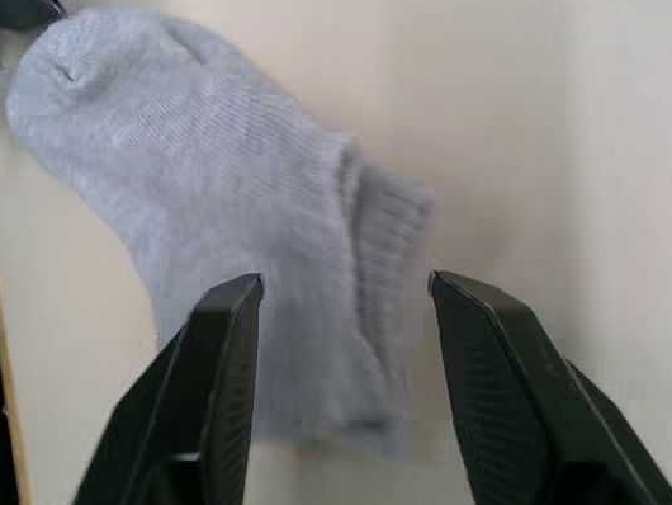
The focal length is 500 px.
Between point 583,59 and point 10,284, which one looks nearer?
point 583,59

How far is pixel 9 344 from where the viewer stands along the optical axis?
0.211 m

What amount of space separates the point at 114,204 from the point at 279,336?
3.37 inches

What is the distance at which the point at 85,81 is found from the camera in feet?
0.567

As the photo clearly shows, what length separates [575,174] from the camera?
12.8cm

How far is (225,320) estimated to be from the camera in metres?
0.075

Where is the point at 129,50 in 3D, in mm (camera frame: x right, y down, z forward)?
(-72, -71, 168)

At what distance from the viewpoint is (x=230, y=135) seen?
0.469 feet

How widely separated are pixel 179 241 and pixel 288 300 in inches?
1.85

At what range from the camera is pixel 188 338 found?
72 millimetres

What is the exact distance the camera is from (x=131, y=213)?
0.525ft

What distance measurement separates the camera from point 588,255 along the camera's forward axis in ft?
0.400

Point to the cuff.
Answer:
(360, 251)

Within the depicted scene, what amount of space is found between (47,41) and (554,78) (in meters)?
0.178

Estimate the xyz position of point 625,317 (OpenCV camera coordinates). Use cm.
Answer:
(6.7, 1.5, 11.6)

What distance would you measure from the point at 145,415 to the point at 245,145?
92mm

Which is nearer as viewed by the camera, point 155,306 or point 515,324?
point 515,324
